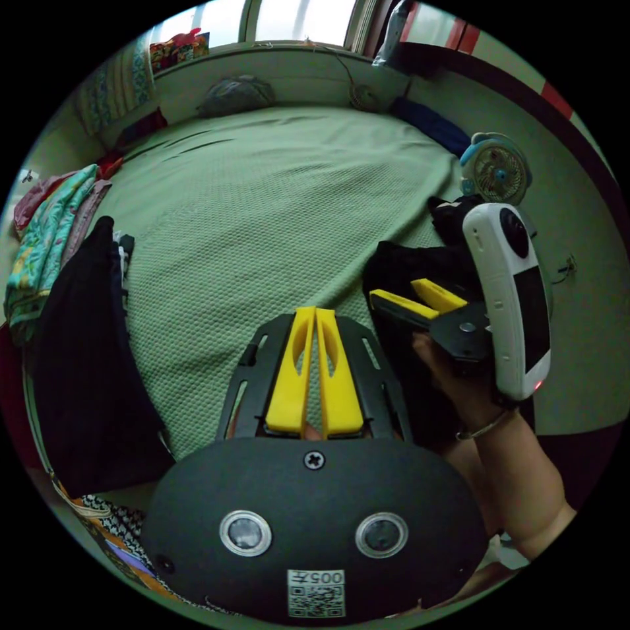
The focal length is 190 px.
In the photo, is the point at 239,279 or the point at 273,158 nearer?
the point at 239,279

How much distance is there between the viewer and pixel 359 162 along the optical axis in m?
0.469

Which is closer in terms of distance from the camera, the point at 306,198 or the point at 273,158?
the point at 306,198

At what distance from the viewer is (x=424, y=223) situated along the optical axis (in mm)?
400

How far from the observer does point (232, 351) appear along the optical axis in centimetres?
26.8

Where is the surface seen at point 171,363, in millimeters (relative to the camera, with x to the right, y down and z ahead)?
(-232, 76, 240)

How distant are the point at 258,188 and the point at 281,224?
14.5 centimetres

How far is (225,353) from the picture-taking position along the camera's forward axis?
26.5 centimetres

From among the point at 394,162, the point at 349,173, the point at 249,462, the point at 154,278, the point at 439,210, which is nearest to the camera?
the point at 249,462

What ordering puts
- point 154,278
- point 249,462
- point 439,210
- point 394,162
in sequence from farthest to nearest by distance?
1. point 394,162
2. point 439,210
3. point 154,278
4. point 249,462

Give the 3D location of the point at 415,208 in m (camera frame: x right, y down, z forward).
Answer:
(0.257, -0.276, 0.393)

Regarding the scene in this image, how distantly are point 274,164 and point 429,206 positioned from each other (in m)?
0.451

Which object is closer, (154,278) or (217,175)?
(154,278)

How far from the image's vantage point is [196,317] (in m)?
0.266

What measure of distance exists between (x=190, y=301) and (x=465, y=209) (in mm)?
661

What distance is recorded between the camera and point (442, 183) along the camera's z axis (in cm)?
47.3

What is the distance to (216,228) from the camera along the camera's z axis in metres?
0.324

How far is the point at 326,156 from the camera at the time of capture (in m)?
0.473

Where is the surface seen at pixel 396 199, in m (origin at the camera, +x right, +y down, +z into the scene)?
(0.228, -0.326, 0.434)

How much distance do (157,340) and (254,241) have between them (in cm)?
24.9

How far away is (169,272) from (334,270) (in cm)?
31.3

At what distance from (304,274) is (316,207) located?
18.2cm

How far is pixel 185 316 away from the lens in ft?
0.862
